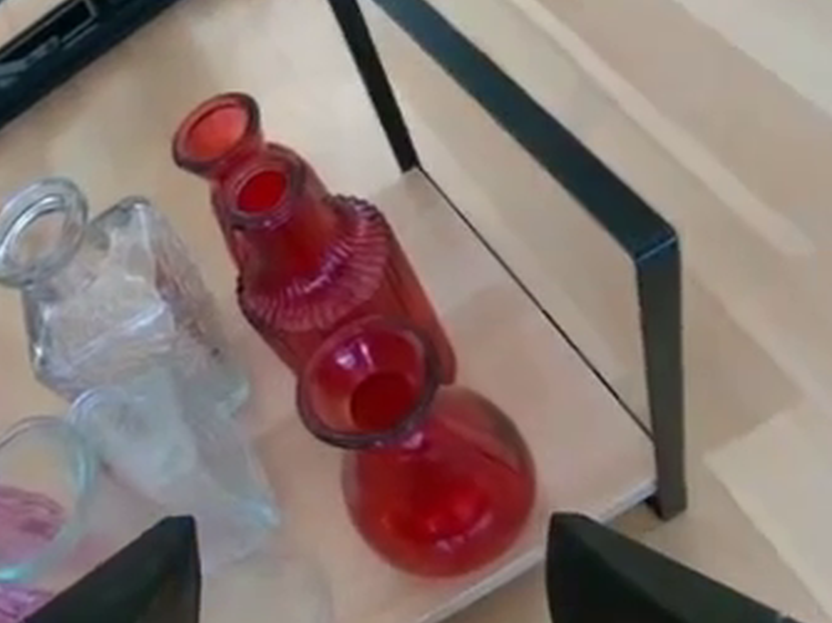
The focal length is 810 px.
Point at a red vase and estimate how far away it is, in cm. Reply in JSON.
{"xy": [440, 480], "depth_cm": 26.6}
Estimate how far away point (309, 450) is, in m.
0.357
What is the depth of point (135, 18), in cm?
65.5
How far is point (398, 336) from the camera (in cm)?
23.8
